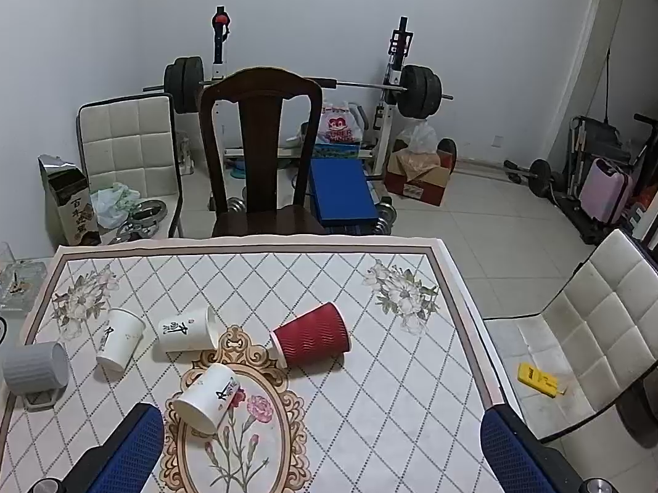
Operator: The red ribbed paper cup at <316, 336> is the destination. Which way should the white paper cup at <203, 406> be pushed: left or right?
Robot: right
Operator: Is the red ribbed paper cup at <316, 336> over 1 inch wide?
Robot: yes
